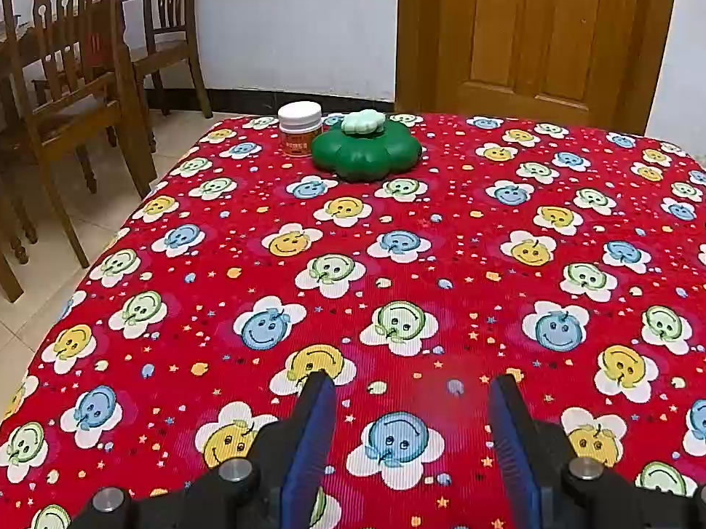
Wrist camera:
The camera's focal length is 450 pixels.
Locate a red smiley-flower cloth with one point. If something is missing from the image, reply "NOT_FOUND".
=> column 460, row 255
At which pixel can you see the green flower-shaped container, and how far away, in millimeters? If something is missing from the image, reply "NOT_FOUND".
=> column 365, row 149, 359 millimeters
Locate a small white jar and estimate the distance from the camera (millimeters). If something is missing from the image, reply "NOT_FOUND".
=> column 300, row 127, 378 millimeters
